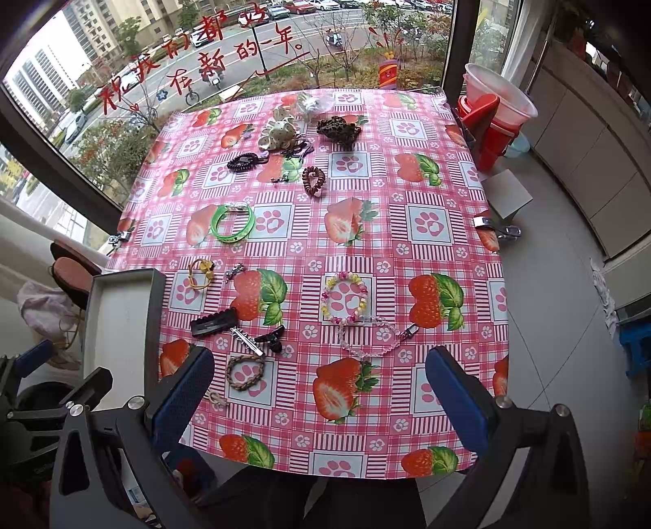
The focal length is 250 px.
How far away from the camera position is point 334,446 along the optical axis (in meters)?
0.277

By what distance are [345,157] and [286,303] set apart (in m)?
0.290

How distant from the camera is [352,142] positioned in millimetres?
441

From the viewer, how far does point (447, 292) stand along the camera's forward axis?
0.328m

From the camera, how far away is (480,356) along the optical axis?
0.951ft

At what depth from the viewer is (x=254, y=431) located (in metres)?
0.295

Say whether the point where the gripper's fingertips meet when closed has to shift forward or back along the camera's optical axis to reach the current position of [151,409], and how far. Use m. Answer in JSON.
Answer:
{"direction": "back", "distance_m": 0.066}

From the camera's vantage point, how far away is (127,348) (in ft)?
1.143

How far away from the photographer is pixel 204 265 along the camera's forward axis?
0.380 metres

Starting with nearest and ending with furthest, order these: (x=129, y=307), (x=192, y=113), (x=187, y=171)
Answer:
(x=129, y=307), (x=187, y=171), (x=192, y=113)

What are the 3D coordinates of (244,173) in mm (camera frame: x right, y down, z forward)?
(-146, -204, 446)

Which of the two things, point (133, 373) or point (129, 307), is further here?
point (129, 307)

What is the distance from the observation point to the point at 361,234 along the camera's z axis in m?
0.373

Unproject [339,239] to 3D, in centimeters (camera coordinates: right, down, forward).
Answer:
(3.2, -5.9, 37.4)

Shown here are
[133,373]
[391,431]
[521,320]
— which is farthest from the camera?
[521,320]

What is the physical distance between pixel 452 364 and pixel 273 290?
11.71 inches

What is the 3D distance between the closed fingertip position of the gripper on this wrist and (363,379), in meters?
0.208

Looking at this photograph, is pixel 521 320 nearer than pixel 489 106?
No

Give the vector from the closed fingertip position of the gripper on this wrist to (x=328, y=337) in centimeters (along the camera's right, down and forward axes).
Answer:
(1.2, 4.4, 19.9)

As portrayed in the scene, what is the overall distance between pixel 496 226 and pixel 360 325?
0.978 feet

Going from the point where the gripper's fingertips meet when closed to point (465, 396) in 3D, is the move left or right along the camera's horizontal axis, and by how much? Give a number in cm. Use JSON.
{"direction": "right", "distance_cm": 5.2}

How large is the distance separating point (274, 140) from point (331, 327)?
1.220 feet

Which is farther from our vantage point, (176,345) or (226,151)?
(226,151)

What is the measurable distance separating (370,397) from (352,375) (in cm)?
3.8

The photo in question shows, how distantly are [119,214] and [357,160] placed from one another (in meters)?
0.953

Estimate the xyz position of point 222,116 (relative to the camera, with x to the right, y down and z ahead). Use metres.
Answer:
(-0.263, -0.442, 0.543)

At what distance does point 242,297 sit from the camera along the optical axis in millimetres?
362
